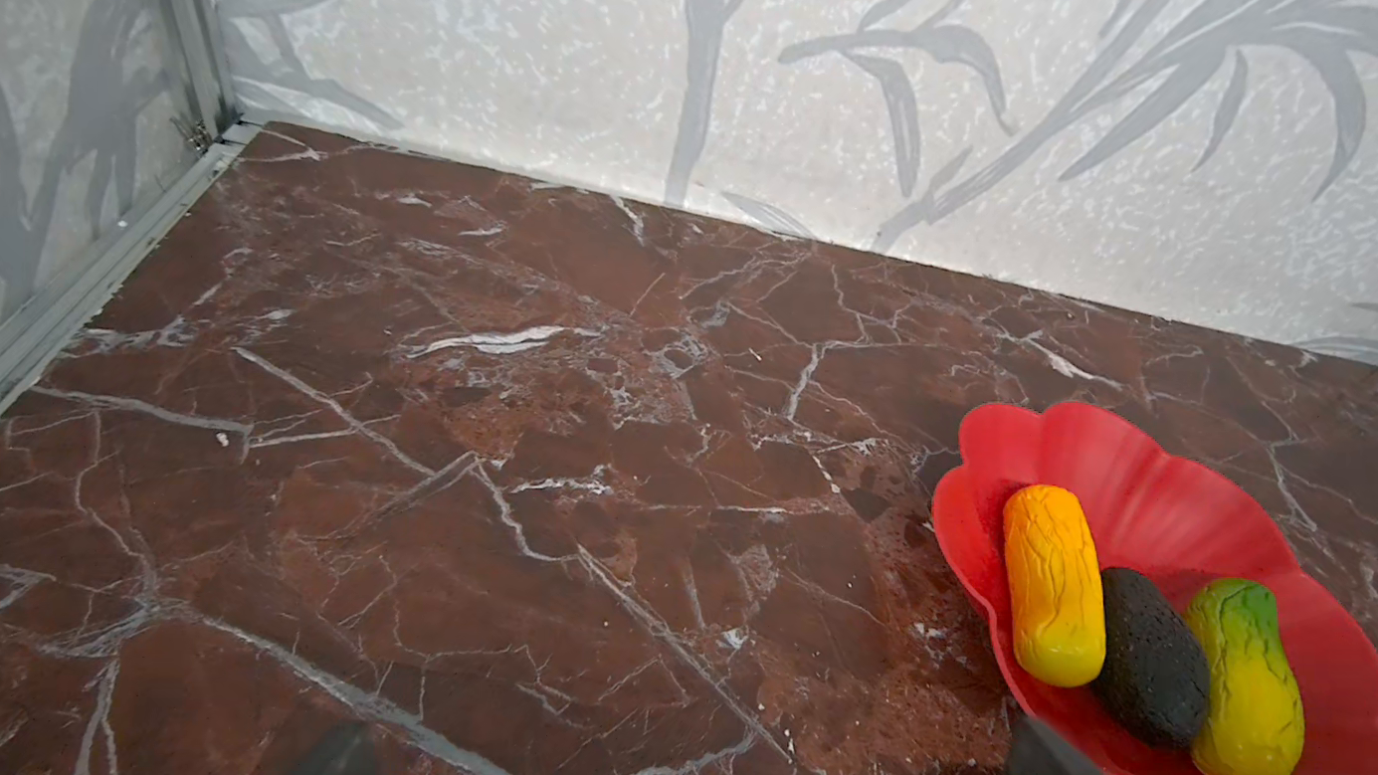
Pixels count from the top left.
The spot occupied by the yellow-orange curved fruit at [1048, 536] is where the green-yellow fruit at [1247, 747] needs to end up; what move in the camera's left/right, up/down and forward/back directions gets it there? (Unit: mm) left: 62, up: 81 and forward: 63
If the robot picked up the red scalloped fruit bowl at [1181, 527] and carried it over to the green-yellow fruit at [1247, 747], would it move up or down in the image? down
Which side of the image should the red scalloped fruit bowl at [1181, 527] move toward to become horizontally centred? left
